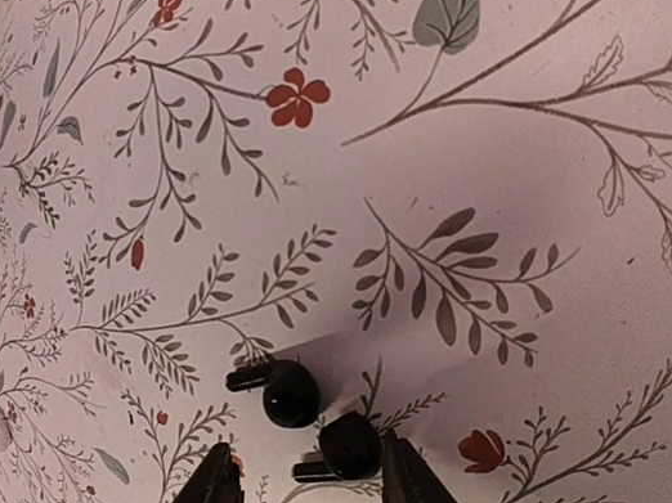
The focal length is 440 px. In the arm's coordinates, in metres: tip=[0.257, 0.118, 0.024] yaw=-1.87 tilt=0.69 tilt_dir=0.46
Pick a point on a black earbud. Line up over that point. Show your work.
Black earbud: at (292, 391)
Going straight down, the gripper lands at: (328, 445)
Error right in the picture ≈ -0.011 m
Error up in the picture ≈ 0.012 m
Picture right, in the arm's axes = (cos(yaw), sin(yaw)) = (cos(-1.87), sin(-1.87)) = (-0.295, -0.956)
Picture up, in the arm's axes = (-sin(yaw), cos(yaw)) = (0.956, -0.295)
Move = error right * picture right + error up * picture up = -0.011 * (-0.295, -0.956) + 0.012 * (0.956, -0.295) = (0.015, 0.007) m
Goal = tip + move = (0.257, 0.118) + (0.015, 0.007) = (0.272, 0.125) m
Length of the move = sqrt(0.015^2 + 0.007^2) = 0.017 m
Lined up already (within 0.02 m)? 0.017 < 0.02, so yes
